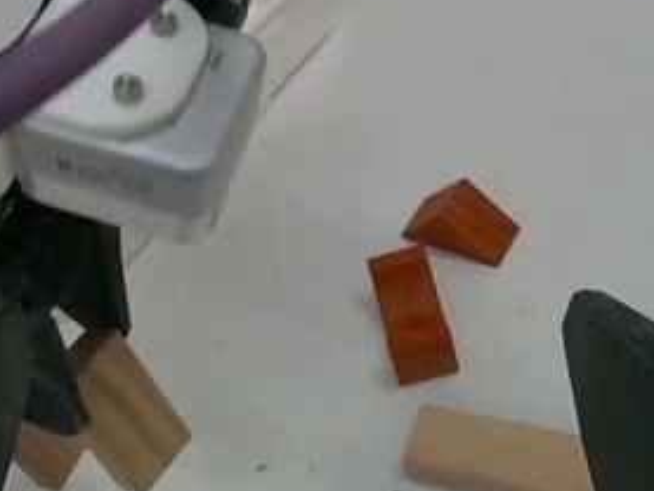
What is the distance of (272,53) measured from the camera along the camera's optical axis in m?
0.586

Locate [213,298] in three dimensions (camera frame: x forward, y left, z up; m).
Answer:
(0.512, 0.062, -0.029)

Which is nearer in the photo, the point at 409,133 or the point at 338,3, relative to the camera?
the point at 409,133

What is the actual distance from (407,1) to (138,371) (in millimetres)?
396

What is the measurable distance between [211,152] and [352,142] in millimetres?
394

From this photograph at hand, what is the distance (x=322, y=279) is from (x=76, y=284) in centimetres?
20.9

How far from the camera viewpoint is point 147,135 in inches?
6.81

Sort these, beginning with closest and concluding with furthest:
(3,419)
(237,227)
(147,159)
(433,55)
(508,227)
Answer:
(3,419) < (147,159) < (508,227) < (237,227) < (433,55)

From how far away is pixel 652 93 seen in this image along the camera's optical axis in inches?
20.92

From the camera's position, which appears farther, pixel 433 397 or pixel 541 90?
pixel 541 90

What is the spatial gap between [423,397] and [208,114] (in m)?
0.290

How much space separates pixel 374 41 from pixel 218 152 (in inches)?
18.27

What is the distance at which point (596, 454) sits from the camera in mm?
134

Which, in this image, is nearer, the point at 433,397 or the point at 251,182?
the point at 433,397

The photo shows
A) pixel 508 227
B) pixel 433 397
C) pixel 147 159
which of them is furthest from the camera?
pixel 508 227

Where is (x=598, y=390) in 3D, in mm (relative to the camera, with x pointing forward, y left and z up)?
(133, -38, -20)

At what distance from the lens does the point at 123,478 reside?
335mm

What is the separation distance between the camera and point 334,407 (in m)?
0.451

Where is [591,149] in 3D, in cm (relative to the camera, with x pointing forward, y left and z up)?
(51.5, -14.7, 5.3)

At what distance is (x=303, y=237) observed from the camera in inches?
20.66

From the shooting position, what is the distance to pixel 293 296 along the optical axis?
0.501 m

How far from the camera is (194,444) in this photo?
45.6 centimetres
